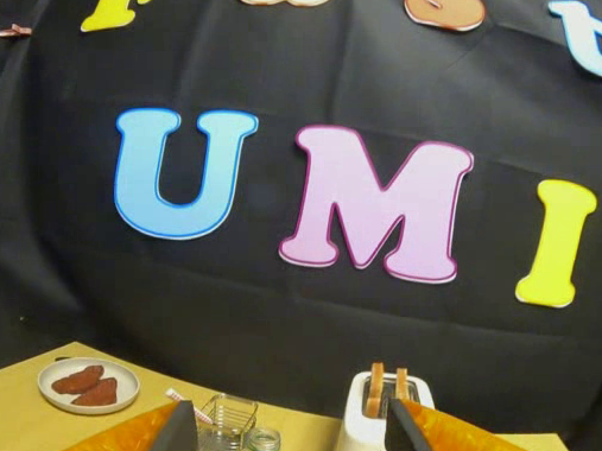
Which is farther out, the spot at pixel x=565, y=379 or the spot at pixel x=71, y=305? the spot at pixel x=71, y=305
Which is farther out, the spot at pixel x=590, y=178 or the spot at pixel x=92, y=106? the spot at pixel x=92, y=106
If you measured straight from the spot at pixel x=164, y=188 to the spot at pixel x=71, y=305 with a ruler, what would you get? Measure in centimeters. 46.0cm
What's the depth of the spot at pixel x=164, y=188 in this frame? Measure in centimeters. 80.7cm
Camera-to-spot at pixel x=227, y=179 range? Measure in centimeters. 77.9cm
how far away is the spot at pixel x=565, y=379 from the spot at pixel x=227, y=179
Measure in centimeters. 90.0cm
